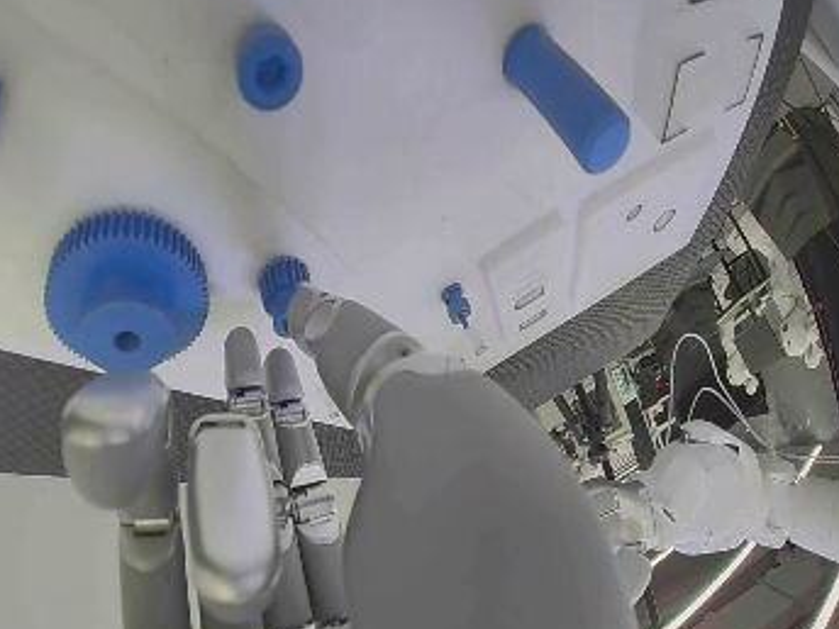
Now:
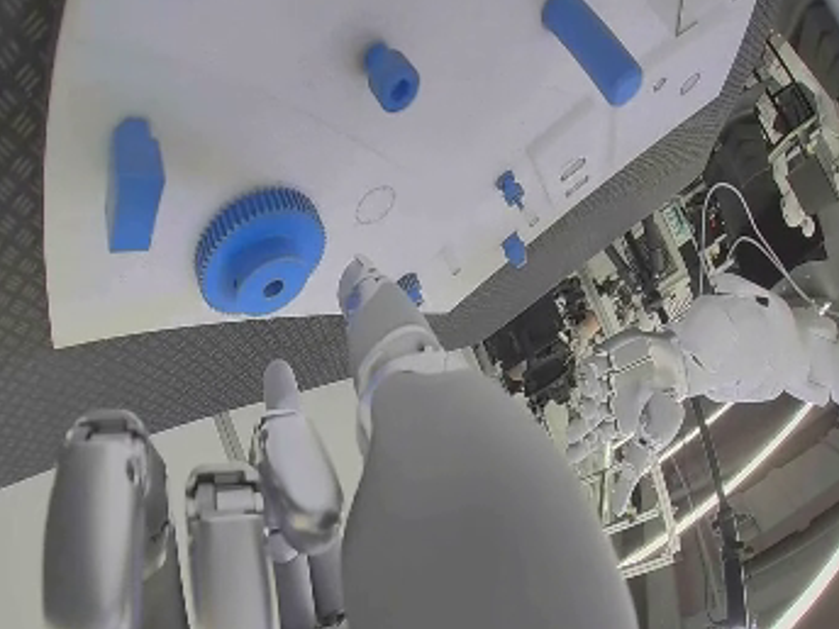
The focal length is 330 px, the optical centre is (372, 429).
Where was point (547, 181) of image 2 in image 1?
[500, 306]
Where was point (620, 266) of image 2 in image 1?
[568, 417]
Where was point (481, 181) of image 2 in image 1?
[422, 287]
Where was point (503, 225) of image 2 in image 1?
[446, 350]
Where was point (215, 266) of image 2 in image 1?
[62, 286]
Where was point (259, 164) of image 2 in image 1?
[127, 177]
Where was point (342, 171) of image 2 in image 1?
[236, 220]
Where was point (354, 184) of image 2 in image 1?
[254, 242]
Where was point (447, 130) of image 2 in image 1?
[379, 203]
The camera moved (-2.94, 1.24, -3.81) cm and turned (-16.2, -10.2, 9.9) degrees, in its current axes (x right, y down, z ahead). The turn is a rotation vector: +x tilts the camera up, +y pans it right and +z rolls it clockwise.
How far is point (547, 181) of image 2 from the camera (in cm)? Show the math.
Same point in image 1: (500, 306)
Lens distortion: too large to triangulate
Depth: about 20.0 cm
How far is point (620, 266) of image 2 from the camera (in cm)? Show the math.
Same point in image 1: (568, 417)
Lens distortion: too large to triangulate
Depth: about 64.4 cm
